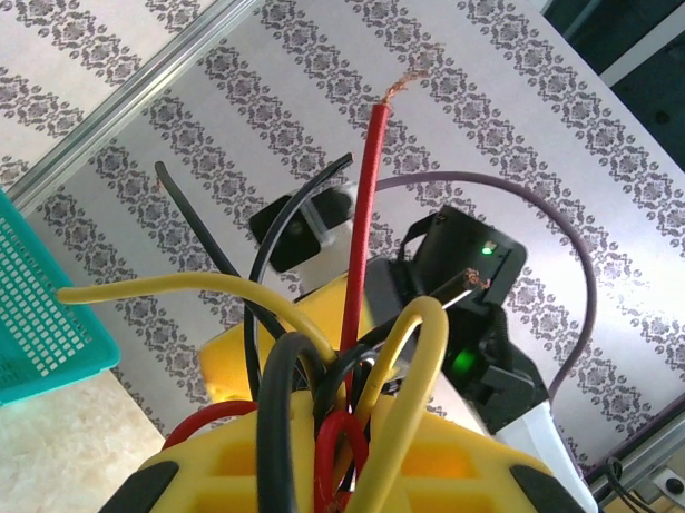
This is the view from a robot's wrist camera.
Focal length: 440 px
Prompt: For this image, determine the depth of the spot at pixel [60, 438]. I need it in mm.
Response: 542

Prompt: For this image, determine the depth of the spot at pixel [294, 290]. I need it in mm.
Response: 765

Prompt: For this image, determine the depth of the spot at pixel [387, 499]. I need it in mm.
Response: 61

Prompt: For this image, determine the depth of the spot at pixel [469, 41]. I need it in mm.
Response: 745

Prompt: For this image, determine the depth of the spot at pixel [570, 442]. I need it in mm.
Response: 733

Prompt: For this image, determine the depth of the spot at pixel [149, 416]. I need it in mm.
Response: 778

